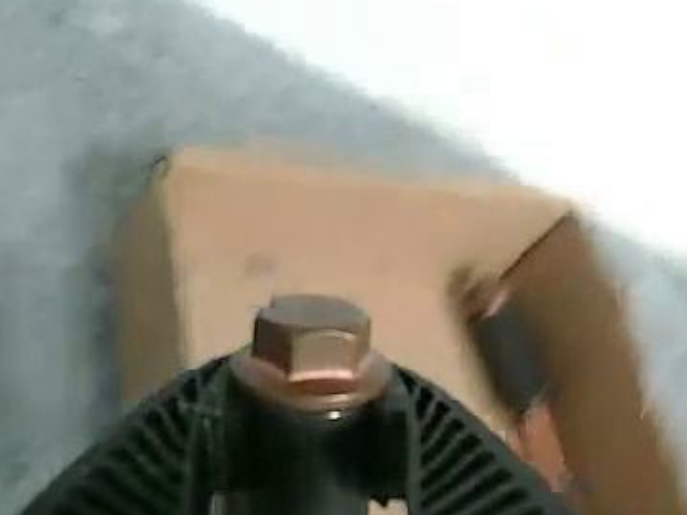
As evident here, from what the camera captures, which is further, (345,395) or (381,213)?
(381,213)

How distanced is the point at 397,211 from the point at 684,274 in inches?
7.21

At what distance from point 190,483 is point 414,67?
11.32 inches

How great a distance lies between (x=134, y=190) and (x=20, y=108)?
1.78 inches

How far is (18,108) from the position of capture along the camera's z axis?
0.925ft

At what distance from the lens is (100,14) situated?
31.9cm

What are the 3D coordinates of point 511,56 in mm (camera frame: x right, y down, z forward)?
(70, -83, 354)

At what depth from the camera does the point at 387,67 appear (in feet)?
1.194

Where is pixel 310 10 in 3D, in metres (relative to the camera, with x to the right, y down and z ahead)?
(-0.013, -0.100, 0.347)

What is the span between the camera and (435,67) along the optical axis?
362mm

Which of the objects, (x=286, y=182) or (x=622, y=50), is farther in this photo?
(x=622, y=50)

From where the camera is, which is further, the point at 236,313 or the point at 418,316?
the point at 418,316

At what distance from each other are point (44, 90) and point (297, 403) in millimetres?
216

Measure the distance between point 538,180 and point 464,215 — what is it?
0.358ft

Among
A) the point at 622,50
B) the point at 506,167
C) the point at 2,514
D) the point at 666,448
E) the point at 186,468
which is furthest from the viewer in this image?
the point at 506,167

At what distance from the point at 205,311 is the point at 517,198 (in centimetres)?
11.4

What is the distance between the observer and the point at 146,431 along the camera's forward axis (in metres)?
0.106

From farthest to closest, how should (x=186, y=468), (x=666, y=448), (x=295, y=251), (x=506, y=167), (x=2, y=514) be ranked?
(x=506, y=167) > (x=295, y=251) > (x=666, y=448) > (x=2, y=514) > (x=186, y=468)

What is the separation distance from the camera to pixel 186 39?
33.3 centimetres

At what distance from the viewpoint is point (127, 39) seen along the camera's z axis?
31.9cm

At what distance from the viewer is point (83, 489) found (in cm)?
9.5

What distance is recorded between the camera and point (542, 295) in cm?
31.0

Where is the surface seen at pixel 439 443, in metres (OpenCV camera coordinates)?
(0.012, 0.023, 0.108)
